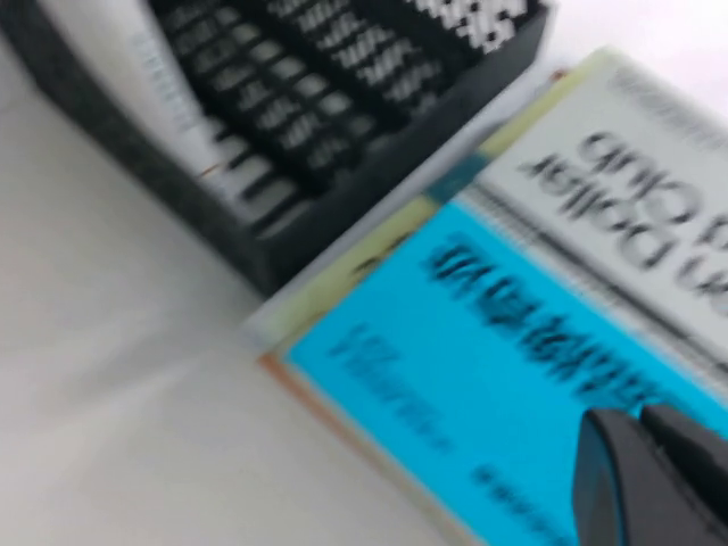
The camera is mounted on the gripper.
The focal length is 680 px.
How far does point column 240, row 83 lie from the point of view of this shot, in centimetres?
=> About 49.1 centimetres.
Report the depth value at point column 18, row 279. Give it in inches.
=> About 18.6 inches.
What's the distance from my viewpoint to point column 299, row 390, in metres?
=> About 0.430 metres.
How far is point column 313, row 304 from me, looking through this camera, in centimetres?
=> About 39.3 centimetres.
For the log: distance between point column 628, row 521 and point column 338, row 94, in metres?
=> About 0.490 metres.
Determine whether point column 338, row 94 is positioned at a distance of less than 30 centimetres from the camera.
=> No.
